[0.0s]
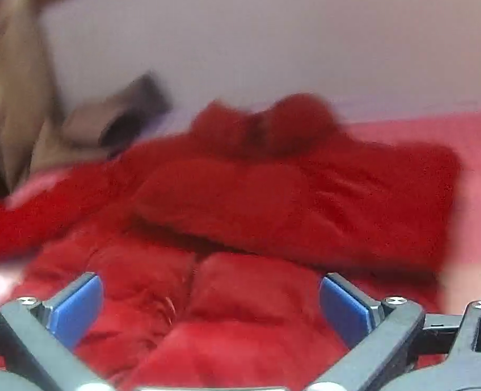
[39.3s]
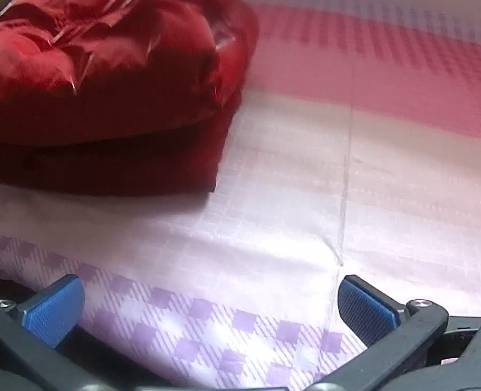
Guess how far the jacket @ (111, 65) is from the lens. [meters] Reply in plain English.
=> 0.228m.
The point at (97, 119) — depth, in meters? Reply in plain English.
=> Roughly 0.248m from the viewpoint.
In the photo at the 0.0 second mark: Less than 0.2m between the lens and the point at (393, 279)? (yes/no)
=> No.
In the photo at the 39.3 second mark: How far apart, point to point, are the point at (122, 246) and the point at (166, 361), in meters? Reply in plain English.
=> They're about 0.094m apart.
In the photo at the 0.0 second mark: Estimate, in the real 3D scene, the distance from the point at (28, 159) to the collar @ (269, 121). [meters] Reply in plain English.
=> approx 0.742m
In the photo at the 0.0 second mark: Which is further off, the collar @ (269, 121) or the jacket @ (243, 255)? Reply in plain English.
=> The collar is further away.
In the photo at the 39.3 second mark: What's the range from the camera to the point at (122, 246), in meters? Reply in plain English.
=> About 0.280m from the camera.
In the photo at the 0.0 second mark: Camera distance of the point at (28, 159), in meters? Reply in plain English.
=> Maybe 0.948m.
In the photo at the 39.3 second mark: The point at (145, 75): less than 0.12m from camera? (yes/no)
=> No.
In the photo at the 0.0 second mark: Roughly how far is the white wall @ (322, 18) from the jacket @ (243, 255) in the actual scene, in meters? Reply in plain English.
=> About 0.423m, straight-line.
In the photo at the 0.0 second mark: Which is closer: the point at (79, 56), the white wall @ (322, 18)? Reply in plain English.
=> The nearer one is the white wall @ (322, 18).
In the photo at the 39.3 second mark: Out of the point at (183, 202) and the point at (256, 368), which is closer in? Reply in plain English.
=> The point at (256, 368), I think.
